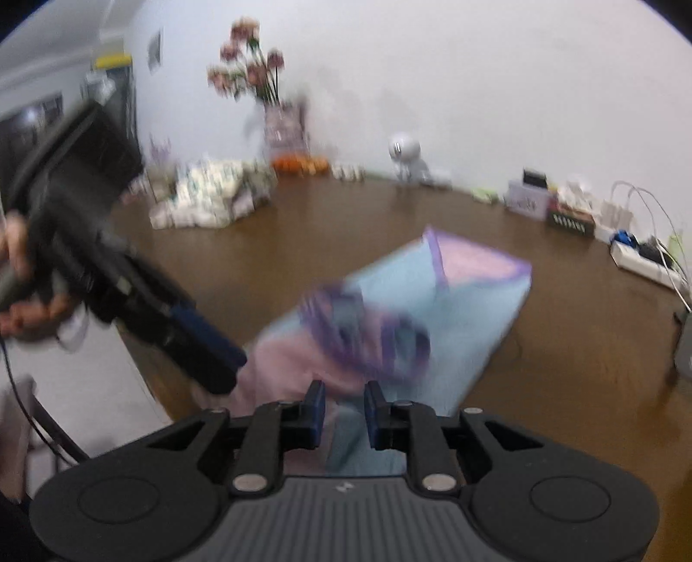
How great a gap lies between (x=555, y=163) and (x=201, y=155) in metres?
1.666

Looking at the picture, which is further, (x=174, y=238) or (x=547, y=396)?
(x=174, y=238)

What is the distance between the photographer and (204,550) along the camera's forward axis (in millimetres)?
35

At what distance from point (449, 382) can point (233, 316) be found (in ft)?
0.620

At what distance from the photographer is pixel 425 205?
1.939ft

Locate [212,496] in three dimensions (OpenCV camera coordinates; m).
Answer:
(-0.025, 0.034, 0.048)

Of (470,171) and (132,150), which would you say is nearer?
(132,150)

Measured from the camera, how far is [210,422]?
8.3 cm

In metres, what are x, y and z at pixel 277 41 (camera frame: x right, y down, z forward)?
(-0.271, -1.013, 0.873)

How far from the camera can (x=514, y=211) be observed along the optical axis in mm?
612

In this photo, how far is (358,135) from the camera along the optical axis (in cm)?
88.9

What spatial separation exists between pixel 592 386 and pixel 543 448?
202mm

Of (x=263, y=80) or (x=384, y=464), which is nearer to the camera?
(x=384, y=464)

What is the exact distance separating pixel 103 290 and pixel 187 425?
81 mm

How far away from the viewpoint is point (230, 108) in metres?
1.196

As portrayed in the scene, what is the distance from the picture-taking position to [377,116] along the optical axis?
0.818m

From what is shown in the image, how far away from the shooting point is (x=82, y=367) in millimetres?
1069

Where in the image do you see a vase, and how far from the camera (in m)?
(285,131), 0.941 m
